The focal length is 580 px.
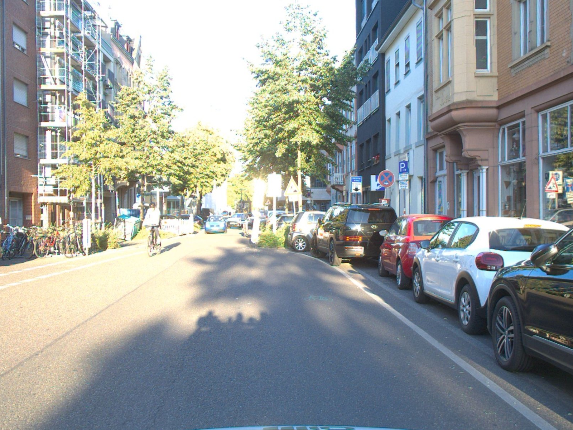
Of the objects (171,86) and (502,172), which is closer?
(502,172)

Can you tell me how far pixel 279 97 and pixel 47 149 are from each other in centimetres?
1559

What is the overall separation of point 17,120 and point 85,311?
25.2 meters

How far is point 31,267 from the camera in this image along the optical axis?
58.1 feet

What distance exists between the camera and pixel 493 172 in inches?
695

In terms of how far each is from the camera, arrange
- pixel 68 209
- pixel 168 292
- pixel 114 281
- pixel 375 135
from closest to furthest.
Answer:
pixel 168 292
pixel 114 281
pixel 375 135
pixel 68 209

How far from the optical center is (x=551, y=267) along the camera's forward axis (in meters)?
5.12

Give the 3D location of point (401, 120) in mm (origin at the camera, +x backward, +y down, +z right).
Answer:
(-29487, -4579, 5847)

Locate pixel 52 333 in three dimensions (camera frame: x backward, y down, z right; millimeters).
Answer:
(-7433, 1456, -3026)

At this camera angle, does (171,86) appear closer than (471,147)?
No

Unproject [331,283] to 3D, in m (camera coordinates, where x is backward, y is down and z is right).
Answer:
(-12.59, 1.42, 0.98)

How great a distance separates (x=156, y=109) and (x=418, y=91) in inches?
683

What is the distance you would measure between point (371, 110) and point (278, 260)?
19.8 m

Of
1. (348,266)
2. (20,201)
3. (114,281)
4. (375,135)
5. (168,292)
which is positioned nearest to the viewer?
(168,292)

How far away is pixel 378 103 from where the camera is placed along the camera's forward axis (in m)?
33.7

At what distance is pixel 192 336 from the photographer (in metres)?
7.36

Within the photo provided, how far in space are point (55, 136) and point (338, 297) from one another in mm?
27775

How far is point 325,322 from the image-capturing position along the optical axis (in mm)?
8222

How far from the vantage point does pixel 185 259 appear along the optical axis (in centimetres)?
1853

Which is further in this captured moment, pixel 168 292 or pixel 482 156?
pixel 482 156

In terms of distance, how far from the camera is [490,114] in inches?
676

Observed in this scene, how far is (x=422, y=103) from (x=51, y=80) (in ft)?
68.5

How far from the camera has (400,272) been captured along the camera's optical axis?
12.1 m
